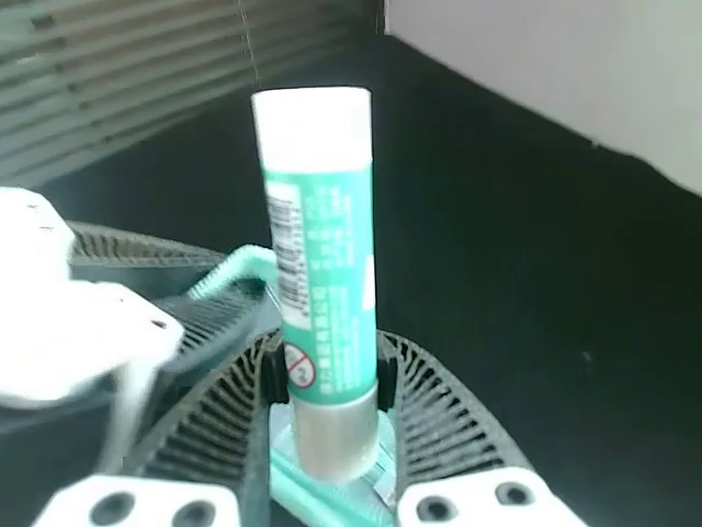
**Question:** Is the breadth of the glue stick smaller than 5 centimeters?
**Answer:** Yes.

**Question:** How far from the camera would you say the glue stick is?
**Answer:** 10.7 centimeters.

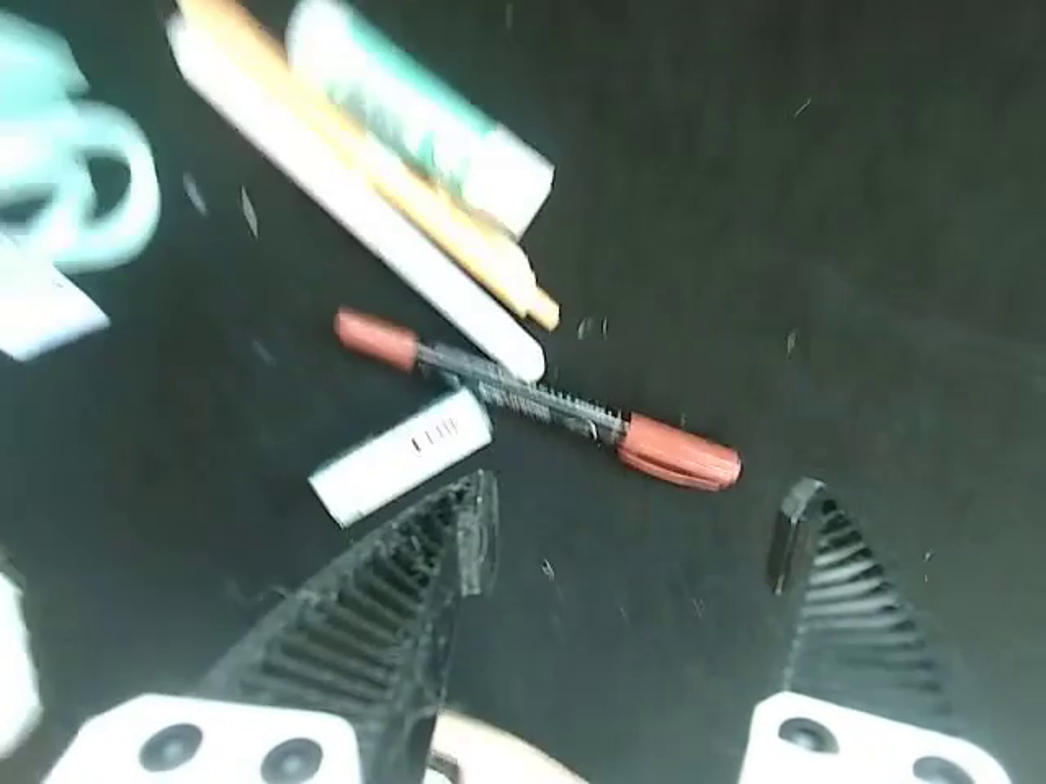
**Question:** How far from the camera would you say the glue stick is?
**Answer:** 24.4 centimeters.

